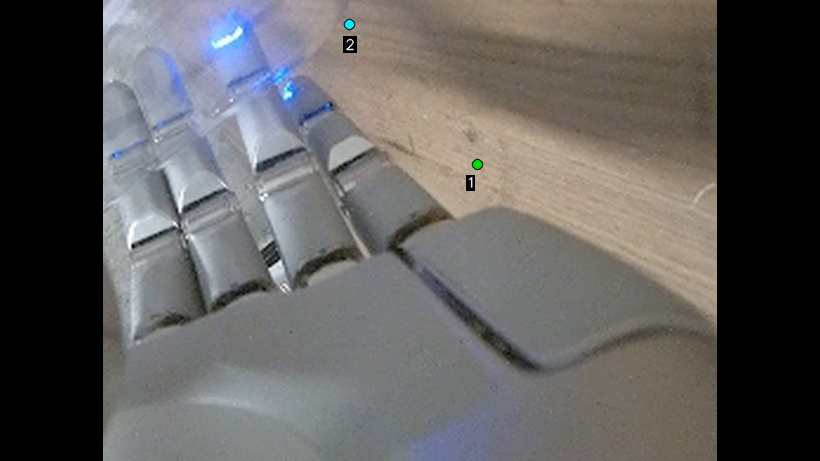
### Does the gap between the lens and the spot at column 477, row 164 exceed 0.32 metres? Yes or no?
no

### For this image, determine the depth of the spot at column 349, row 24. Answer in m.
0.259

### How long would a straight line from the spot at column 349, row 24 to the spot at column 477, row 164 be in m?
0.086

